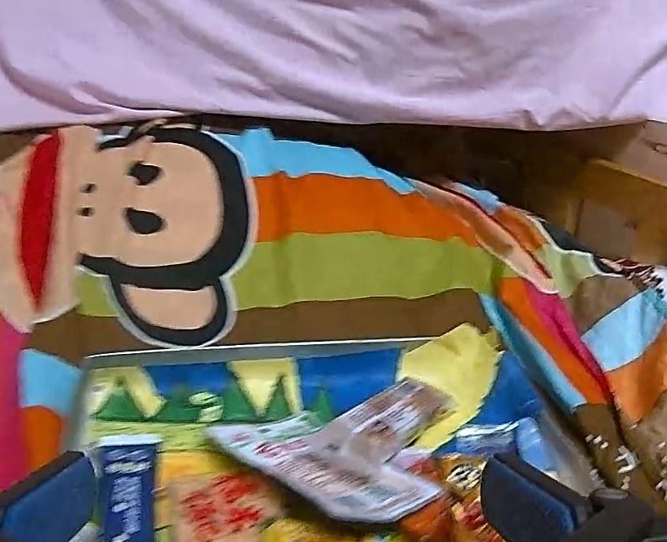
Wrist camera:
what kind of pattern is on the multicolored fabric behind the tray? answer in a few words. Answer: colorful stripes with a cartoon monkey
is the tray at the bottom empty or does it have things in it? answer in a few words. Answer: it has things in it
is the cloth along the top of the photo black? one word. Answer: no
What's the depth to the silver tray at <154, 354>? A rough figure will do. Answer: 469 mm
